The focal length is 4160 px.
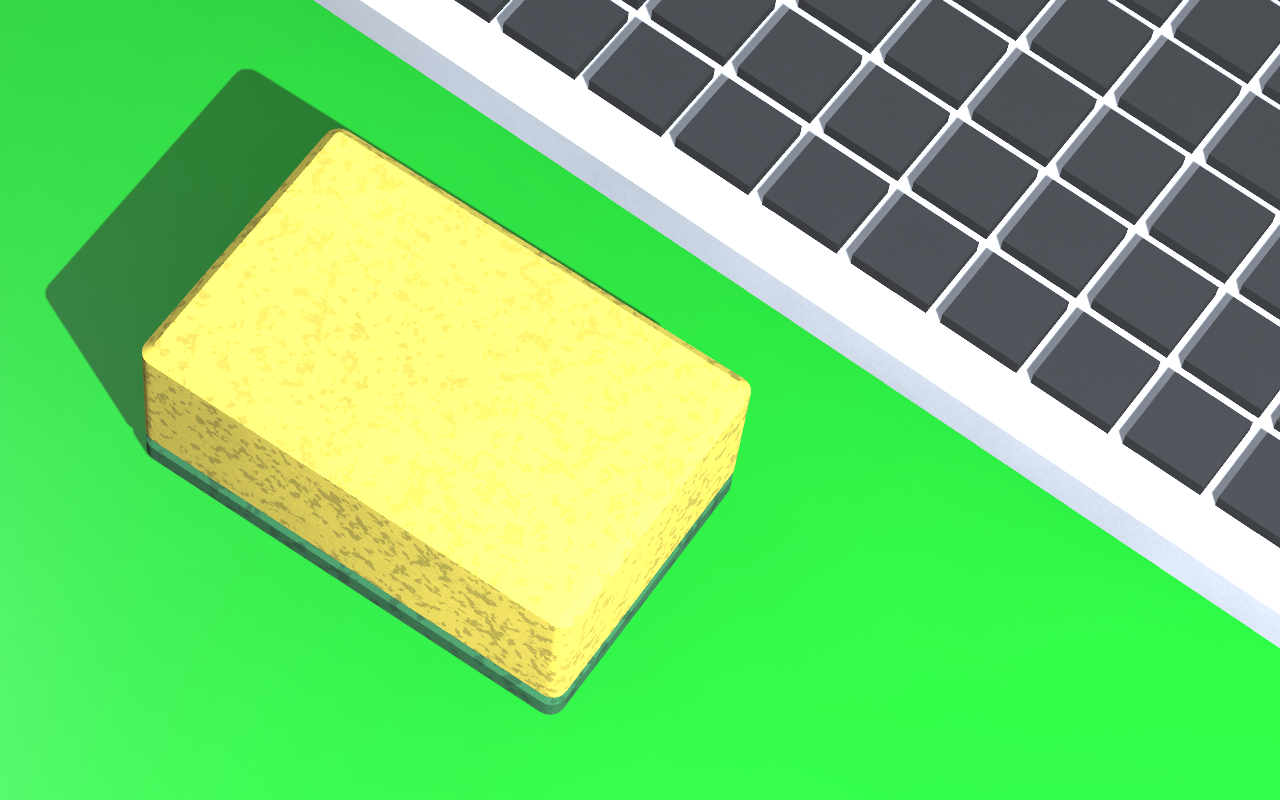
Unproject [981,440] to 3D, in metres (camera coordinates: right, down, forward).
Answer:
(0.059, 0.007, 0.721)

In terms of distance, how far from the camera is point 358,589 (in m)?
0.700

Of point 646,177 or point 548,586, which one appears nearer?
point 548,586

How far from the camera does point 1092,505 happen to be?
0.714 m

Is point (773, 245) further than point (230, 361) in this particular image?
Yes

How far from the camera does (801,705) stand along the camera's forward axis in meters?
0.699

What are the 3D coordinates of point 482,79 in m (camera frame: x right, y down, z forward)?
(-0.028, -0.057, 0.739)

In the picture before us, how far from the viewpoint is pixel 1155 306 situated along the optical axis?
722mm

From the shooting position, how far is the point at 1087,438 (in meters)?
0.712

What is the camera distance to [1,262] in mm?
727

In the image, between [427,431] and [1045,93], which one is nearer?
[427,431]

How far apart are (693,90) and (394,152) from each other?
5.5 cm

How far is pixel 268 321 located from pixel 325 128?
72 millimetres

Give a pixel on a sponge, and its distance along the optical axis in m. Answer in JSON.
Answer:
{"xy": [442, 418], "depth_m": 0.678}

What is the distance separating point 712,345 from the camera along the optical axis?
73.1 centimetres

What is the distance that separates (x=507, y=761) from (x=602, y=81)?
126 mm

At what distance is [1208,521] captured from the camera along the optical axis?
2.317ft

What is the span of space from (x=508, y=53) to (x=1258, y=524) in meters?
0.157
